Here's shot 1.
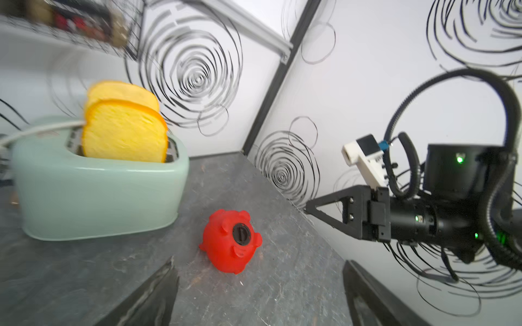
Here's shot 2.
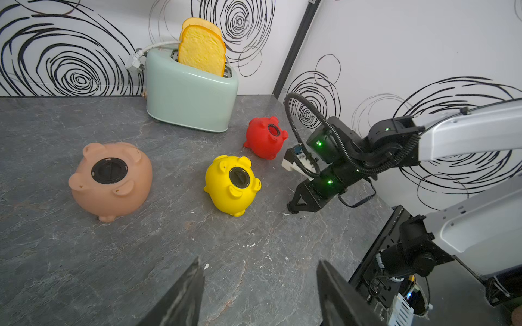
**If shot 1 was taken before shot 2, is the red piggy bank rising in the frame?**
yes

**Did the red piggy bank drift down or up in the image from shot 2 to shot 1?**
down

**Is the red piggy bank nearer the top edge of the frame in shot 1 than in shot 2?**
no

